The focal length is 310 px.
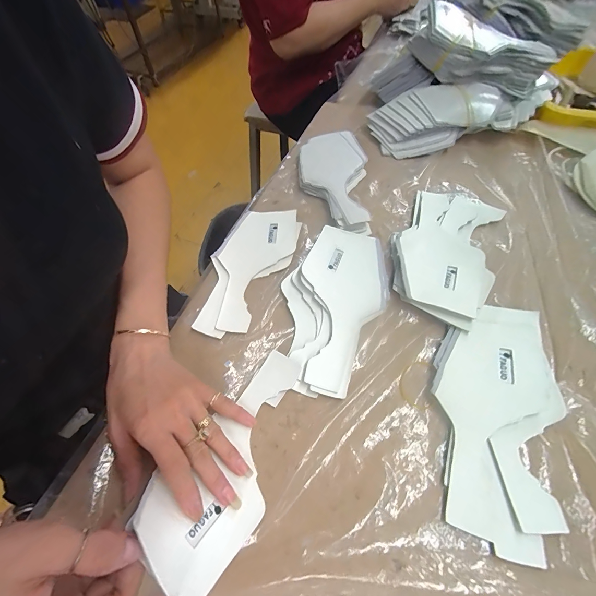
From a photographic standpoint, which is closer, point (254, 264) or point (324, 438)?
point (324, 438)

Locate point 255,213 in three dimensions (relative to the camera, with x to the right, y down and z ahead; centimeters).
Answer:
(-6.0, -11.8, 43.5)

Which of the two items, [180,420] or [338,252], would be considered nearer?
[180,420]

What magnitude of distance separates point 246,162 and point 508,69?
2.450 m

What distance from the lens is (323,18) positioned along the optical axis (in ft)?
2.460

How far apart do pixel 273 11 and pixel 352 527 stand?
89.4cm

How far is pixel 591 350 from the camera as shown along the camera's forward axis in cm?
29.0

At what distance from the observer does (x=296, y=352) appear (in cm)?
31.6

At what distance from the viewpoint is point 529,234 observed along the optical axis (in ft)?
1.288

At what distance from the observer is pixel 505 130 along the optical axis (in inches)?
18.61

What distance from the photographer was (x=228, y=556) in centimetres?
22.9

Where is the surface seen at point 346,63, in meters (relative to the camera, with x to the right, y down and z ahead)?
(0.109, -0.524, 0.691)

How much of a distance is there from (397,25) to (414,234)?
0.638m

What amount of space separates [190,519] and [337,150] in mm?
483

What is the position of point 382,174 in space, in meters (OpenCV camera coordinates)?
(0.128, -0.187, 0.468)

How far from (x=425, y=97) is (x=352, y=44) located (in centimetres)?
47.2

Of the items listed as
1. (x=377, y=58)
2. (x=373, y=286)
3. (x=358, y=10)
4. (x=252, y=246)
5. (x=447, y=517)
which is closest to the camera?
(x=447, y=517)

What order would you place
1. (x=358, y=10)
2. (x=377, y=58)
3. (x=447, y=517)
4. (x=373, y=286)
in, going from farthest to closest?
(x=358, y=10) → (x=377, y=58) → (x=373, y=286) → (x=447, y=517)

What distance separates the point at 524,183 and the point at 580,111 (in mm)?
163

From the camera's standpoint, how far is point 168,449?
233 millimetres

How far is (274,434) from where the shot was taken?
0.944 feet

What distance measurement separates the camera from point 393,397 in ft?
0.978

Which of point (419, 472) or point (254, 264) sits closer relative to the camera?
point (419, 472)
